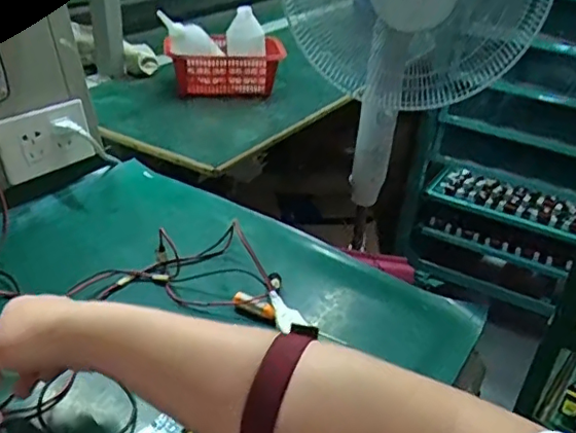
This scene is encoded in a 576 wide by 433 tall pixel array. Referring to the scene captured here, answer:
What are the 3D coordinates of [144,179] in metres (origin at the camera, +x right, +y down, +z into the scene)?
(-0.191, -0.049, 0.799)

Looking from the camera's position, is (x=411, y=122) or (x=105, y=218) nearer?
(x=105, y=218)

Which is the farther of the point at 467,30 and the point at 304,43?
the point at 467,30

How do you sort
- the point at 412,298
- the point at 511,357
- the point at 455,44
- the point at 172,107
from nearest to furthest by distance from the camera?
the point at 412,298 → the point at 172,107 → the point at 455,44 → the point at 511,357

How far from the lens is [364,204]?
3.884 ft

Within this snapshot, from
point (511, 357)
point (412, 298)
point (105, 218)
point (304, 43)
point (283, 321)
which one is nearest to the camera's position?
point (283, 321)

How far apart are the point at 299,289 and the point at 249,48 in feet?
1.974

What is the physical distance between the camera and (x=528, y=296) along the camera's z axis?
1464 mm

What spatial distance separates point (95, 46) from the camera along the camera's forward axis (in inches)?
44.84

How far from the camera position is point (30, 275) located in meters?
0.649

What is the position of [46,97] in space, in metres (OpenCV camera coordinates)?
(-0.285, -0.141, 0.717)

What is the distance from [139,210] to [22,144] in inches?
5.96

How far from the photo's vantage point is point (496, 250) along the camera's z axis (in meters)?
1.527

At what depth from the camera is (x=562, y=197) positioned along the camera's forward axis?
1377mm

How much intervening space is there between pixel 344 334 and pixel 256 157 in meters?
0.513

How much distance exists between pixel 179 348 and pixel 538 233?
50.28 inches

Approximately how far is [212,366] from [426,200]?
134.9 centimetres

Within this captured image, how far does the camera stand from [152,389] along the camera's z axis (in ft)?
1.130

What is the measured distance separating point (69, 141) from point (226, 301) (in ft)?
1.020

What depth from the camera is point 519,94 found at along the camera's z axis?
1.215 m

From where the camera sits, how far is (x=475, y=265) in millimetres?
1600

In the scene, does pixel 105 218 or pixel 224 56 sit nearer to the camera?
pixel 105 218

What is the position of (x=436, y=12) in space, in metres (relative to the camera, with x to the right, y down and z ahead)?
(0.244, -0.333, 0.986)
